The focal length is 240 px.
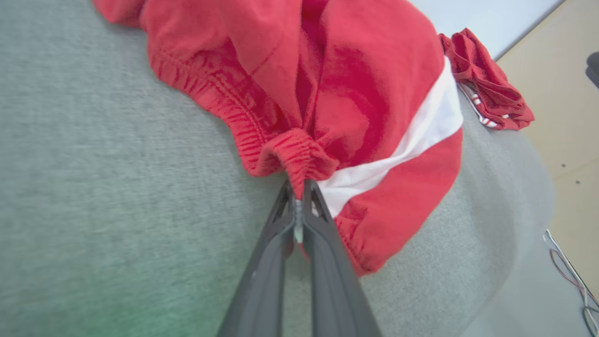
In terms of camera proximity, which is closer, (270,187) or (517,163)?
(270,187)

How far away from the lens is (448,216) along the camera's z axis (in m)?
0.186

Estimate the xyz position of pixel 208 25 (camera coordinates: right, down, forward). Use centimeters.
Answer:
(-4.4, -6.9, 11.0)

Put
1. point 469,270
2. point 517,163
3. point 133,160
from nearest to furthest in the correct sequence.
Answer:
point 133,160
point 469,270
point 517,163

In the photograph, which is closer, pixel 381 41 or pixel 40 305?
pixel 40 305

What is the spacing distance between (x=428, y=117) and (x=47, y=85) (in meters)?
0.180

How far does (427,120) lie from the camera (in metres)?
0.126

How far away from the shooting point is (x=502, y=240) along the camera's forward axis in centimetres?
21.2

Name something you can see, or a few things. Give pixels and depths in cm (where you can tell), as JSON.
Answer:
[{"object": "garment", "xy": [363, 92], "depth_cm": 12.0}, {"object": "gathered elastic waistband", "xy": [296, 155]}, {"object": "beige floor", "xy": [568, 116]}]

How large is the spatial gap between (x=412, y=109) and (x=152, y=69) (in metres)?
0.137

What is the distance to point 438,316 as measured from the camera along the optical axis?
0.141 m

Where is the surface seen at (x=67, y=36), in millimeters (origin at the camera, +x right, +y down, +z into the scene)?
(-115, -66, 108)

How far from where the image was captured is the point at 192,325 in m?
0.084

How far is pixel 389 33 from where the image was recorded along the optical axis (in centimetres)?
11.9

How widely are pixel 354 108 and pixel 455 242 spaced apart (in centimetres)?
13.4

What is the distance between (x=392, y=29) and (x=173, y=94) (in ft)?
0.386

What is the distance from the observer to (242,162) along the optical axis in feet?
0.395

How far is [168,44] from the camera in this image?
0.370 feet
